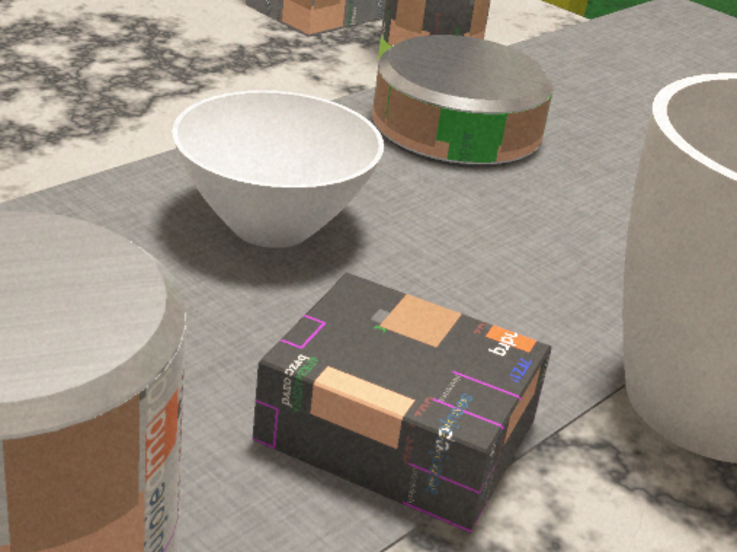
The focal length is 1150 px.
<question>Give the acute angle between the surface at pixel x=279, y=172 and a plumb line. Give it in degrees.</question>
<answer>36 deg.</answer>
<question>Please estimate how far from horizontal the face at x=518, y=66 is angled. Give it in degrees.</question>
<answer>0 deg.</answer>
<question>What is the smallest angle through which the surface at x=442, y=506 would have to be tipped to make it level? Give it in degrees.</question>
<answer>90 deg.</answer>
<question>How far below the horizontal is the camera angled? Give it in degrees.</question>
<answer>33 deg.</answer>
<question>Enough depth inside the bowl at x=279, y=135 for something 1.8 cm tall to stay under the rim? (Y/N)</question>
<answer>Y.</answer>
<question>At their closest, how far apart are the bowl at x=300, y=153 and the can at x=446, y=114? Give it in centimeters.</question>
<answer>5.5 cm.</answer>
